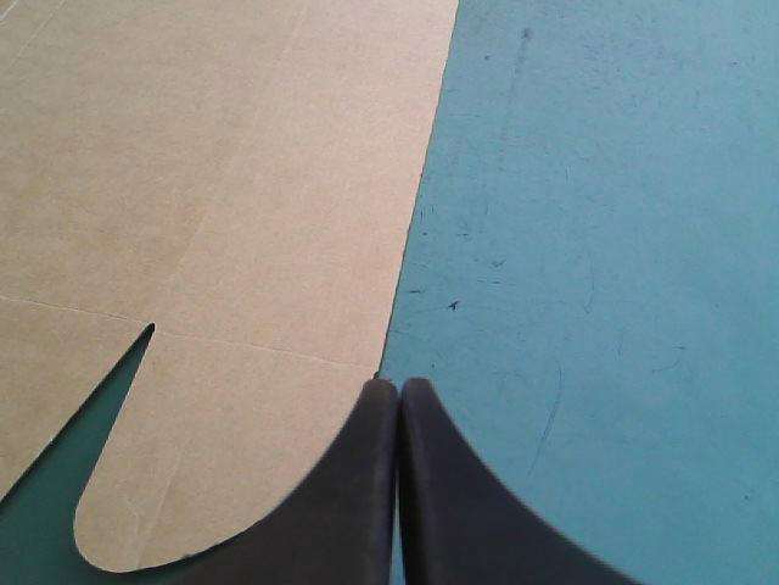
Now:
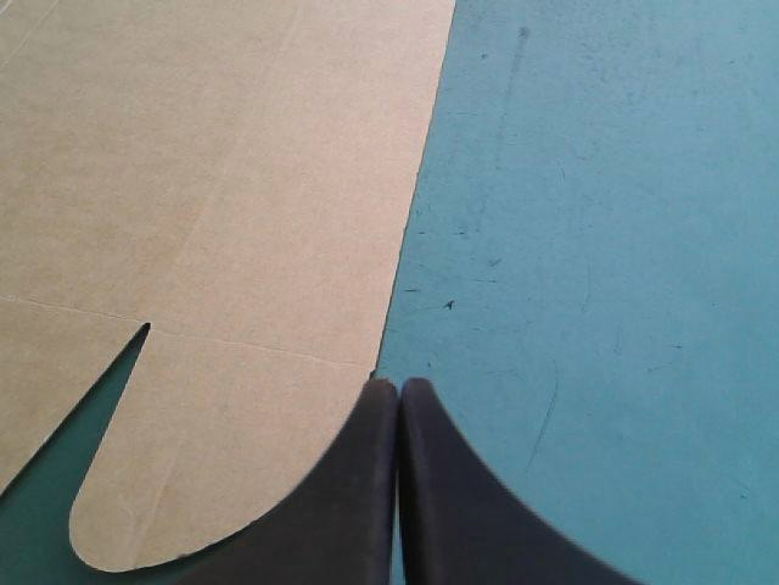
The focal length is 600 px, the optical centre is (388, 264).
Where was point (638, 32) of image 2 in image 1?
[641, 33]
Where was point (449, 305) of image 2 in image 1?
[453, 306]
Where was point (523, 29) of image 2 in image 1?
[526, 31]
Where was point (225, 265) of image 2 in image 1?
[229, 266]
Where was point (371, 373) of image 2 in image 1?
[375, 374]
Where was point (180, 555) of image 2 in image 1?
[185, 555]
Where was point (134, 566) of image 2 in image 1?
[138, 566]
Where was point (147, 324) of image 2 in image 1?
[152, 325]
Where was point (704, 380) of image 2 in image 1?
[707, 382]
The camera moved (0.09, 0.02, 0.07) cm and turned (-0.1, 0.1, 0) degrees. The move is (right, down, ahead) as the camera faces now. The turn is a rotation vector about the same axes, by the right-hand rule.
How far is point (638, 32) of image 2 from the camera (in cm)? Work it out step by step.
In image 1: (641, 33)
Lens distortion: small
Without the rotation = (641, 33) rotated by (0.1, -0.1, 0) degrees = (640, 32)
Disparity in x = 640 − 638 = 2 px, too small to triangulate
Depth by eye ≈ 40.2 cm
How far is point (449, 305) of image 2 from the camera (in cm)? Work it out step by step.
In image 1: (453, 306)
Lens distortion: small
Without the rotation = (453, 306) rotated by (0.1, -0.1, 0) degrees = (452, 305)
Disparity in x = 452 − 449 = 3 px, too small to triangulate
Depth by eye ≈ 27.9 cm
